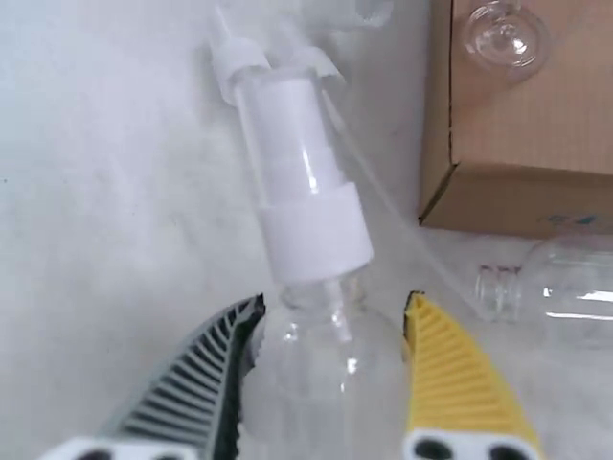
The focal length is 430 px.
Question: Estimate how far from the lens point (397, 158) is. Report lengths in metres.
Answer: approximately 0.189 m

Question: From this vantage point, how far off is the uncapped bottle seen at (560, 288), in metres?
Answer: approximately 0.166 m

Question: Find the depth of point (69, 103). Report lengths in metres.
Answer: approximately 0.210 m

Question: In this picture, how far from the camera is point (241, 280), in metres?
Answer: approximately 0.177 m

